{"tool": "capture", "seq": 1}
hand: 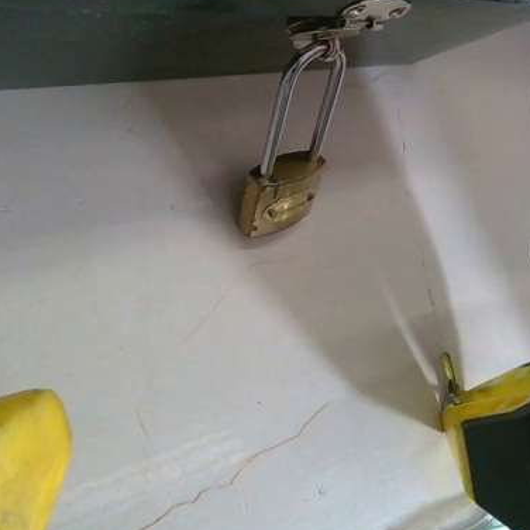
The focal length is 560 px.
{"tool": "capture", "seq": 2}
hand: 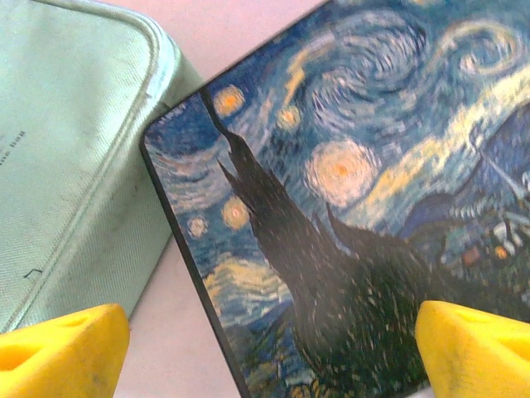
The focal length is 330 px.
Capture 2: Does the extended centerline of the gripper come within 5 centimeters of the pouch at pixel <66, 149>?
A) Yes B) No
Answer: B
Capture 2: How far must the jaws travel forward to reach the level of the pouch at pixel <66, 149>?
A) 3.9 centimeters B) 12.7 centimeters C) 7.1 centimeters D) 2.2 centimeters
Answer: B
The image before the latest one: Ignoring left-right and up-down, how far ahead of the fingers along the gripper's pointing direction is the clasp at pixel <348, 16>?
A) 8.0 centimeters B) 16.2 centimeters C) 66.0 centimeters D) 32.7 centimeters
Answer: A
